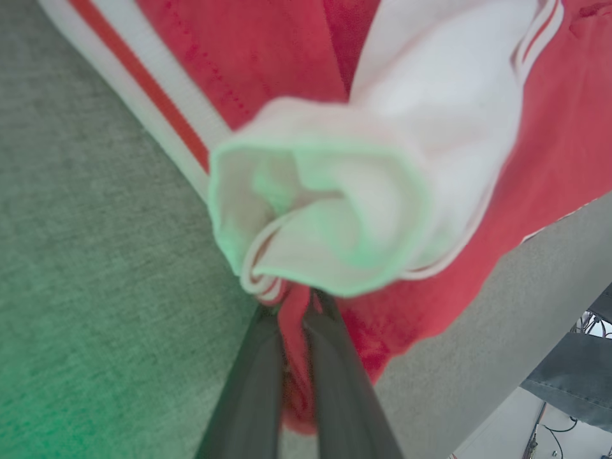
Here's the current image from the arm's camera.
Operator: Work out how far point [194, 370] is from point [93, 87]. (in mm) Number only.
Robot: 79
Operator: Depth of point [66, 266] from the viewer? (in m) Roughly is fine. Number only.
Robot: 0.07
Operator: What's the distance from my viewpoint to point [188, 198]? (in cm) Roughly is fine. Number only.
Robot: 8
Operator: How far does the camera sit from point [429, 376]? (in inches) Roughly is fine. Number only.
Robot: 6
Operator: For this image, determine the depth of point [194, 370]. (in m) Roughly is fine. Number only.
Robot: 0.09
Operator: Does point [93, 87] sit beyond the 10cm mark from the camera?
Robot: nope
